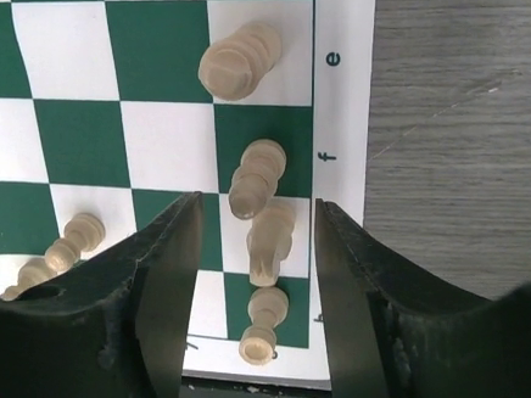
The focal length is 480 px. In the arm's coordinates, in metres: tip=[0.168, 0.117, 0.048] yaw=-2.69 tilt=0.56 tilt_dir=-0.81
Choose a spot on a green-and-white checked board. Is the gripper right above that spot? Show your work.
Green-and-white checked board: at (63, 105)
Going straight down, the gripper lands at: (255, 211)
Offset right in the image ≈ -0.083 m
Offset up in the image ≈ 0.021 m
Image right, in the arm's axes = (cos(yaw), sin(yaw)) = (cos(-2.69), sin(-2.69)) = (-0.900, -0.436)
Image up, in the arm's axes = (-sin(yaw), cos(yaw)) = (0.436, -0.900)
Move = offset right · image right + offset up · image up = -0.083 · (-0.900, -0.436) + 0.021 · (0.436, -0.900) = (0.084, 0.017) m
New position = tip + move = (0.168, 0.117) + (0.084, 0.017) = (0.252, 0.134) m
Length of the move = √(0.084² + 0.017²) = 0.086 m
Lined up (within 0.02 m)? 0.086 ≥ 0.02, so no
